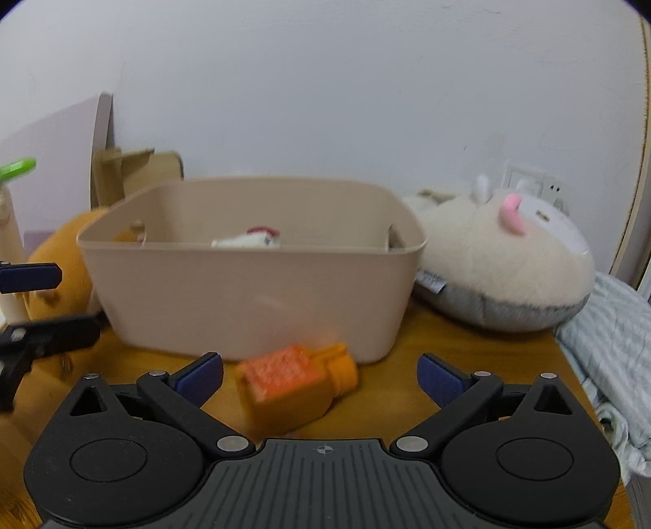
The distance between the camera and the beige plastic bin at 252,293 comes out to 8 inches.
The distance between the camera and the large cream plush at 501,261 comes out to 9 inches.
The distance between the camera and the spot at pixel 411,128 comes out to 17 inches.
